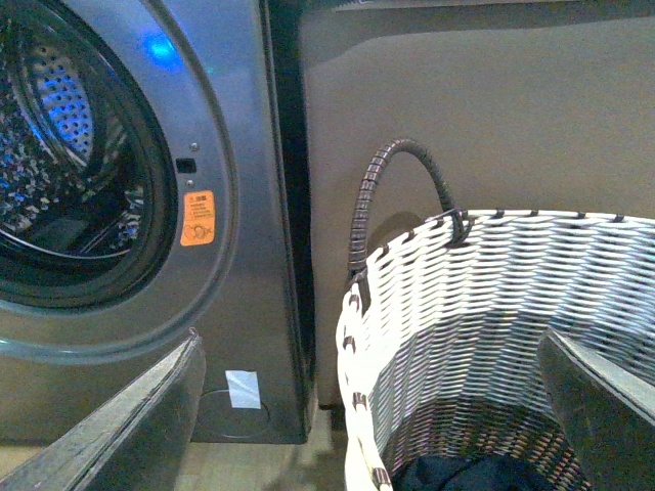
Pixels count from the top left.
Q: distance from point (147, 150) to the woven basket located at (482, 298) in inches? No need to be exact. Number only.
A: 14
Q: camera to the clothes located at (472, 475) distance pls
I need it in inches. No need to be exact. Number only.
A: 20
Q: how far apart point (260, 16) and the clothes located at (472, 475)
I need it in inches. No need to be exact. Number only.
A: 22
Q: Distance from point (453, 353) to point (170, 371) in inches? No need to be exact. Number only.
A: 16
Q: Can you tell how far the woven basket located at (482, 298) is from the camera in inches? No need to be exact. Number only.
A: 16
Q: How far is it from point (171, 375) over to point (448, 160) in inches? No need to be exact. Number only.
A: 14
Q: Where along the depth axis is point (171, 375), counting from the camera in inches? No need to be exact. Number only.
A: 3
